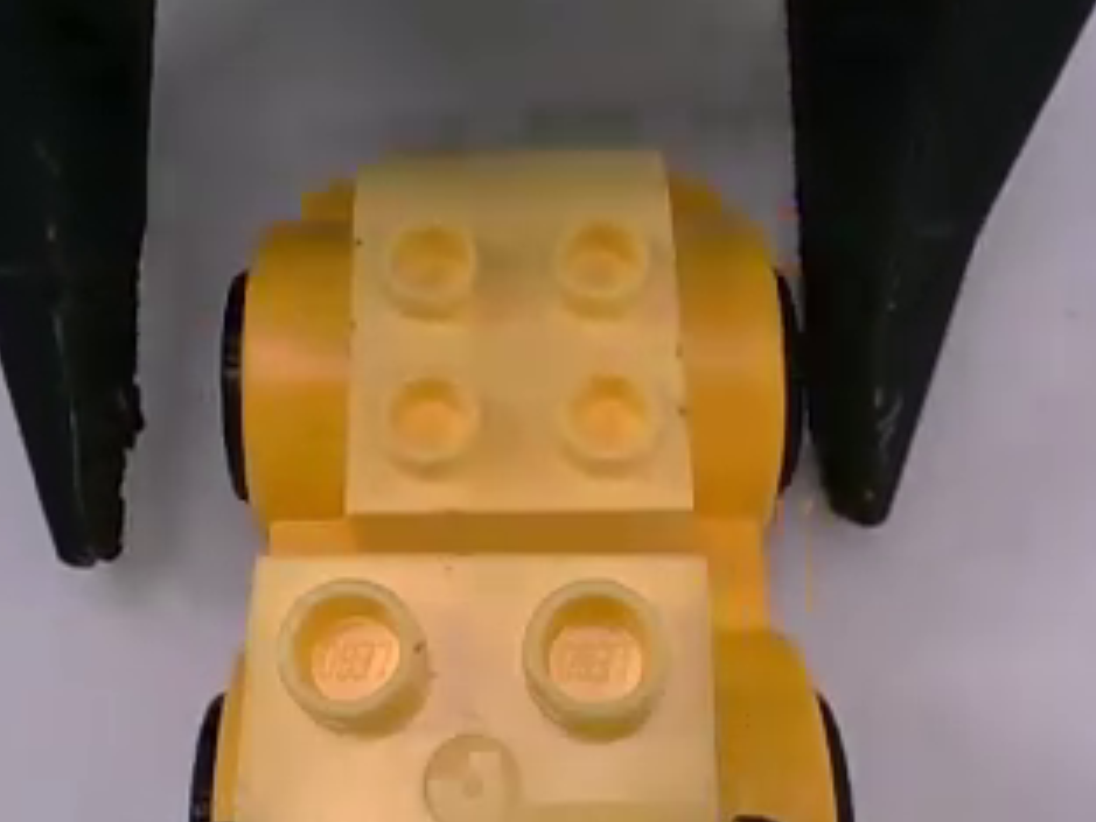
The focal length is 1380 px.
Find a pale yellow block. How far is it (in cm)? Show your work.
Location: (519, 386)
Endpoints: (356, 336), (679, 333)
Apparent span = √((679 - 356)² + (336 - 333)²) = 323 px
True span ≈ 3.0 cm
Distance = focal length × true span / apparent span = 1380 × 3.0 / 323 = 12.8 cm
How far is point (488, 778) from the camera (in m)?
0.089
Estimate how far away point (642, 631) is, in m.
0.095
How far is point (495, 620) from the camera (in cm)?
9.5
